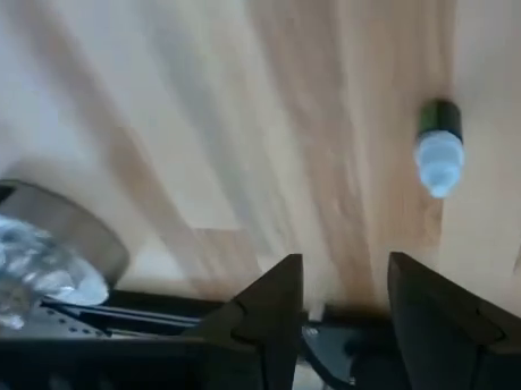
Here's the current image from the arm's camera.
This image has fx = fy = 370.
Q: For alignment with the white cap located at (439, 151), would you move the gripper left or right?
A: Right for the white cap located at (439, 151).
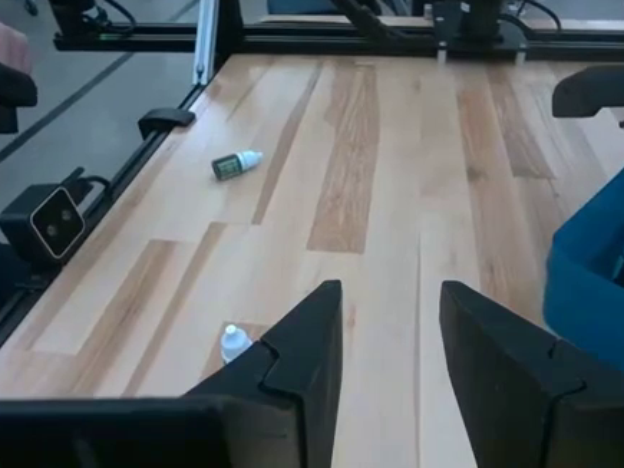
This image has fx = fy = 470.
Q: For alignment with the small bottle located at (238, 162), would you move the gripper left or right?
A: Left for the small bottle located at (238, 162).
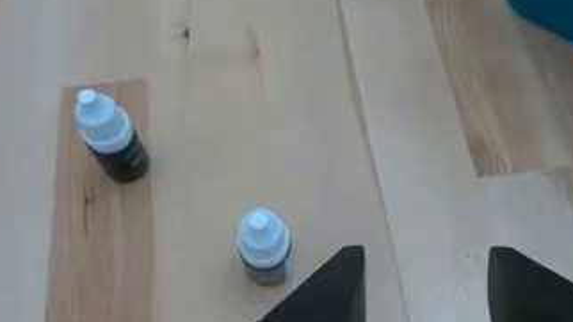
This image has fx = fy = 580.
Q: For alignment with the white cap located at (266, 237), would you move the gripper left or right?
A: Left for the white cap located at (266, 237).
